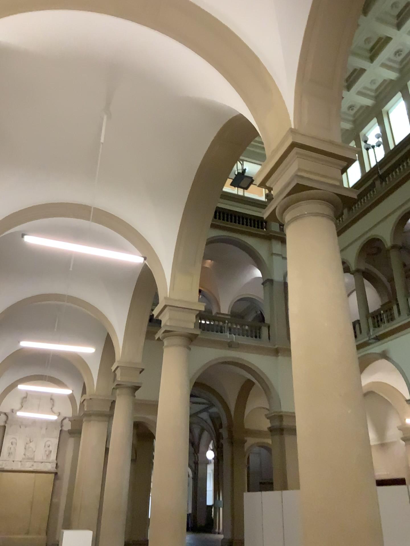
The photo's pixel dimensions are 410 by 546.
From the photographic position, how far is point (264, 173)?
4.56 meters

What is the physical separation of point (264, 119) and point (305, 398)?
2.74 metres

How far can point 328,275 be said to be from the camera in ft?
12.7

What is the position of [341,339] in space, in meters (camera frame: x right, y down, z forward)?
(1.08, 0.54, 3.63)

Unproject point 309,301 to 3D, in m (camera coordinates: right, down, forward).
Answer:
(0.85, 0.24, 3.76)

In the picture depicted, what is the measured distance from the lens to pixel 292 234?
165 inches

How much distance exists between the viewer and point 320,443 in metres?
3.26

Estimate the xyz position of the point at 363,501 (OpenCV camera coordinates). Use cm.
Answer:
(104, 153, 304)

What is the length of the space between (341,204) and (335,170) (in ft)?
1.10

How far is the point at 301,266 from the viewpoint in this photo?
396cm

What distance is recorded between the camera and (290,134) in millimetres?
4461

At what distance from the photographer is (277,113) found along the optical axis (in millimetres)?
4594

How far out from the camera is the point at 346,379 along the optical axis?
3.46m

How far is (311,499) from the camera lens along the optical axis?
3125 mm
